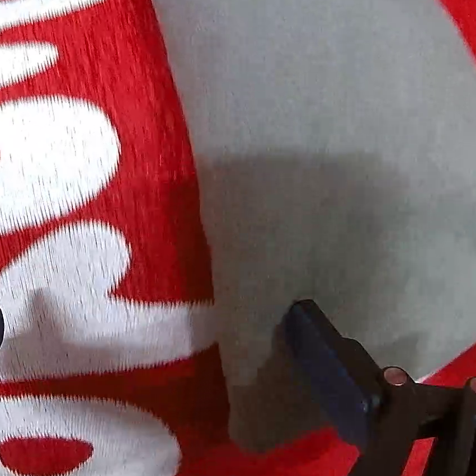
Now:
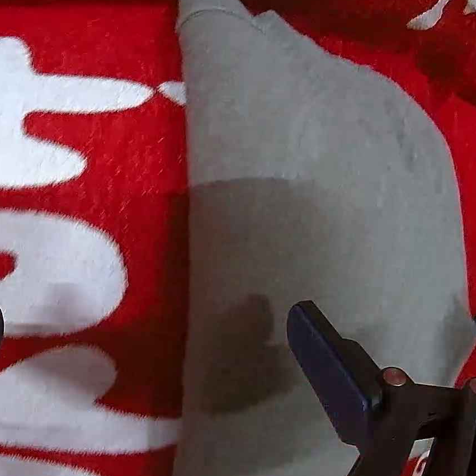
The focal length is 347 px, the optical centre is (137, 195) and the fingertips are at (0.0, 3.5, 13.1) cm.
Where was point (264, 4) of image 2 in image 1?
out of view
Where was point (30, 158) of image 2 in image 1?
[4, 61]
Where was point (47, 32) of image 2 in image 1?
out of view
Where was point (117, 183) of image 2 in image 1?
[92, 57]
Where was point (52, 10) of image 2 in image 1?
out of view
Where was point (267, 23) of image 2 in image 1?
out of view
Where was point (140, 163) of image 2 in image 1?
[112, 37]
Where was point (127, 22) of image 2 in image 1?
out of view
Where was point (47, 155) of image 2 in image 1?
[20, 55]
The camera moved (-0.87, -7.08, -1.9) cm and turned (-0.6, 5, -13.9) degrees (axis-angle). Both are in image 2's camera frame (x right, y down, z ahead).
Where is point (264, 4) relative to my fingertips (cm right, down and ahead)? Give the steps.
Match in image 1: out of view, so can't triangulate
Depth ≈ 20.7 cm
Right of the camera ≈ 9.0 cm
Down from the camera ≈ -13.5 cm
Offset = (right, down, depth) − fingertips = (9.0, -13.5, 20.7) − (0.0, 3.5, 13.1) = (9.0, -17.0, 7.6) cm
Between the fingers? no
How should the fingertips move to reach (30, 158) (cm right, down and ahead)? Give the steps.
Match in image 1: (4, 61)
Lens distortion: too large to triangulate
Depth ≈ 17.9 cm
Right of the camera ≈ -5.7 cm
Down from the camera ≈ -2.0 cm
Offset = (right, down, depth) − fingertips = (-5.7, -2.0, 17.9) − (0.0, 3.5, 13.1) = (-5.7, -5.5, 4.8) cm
Between the fingers? no
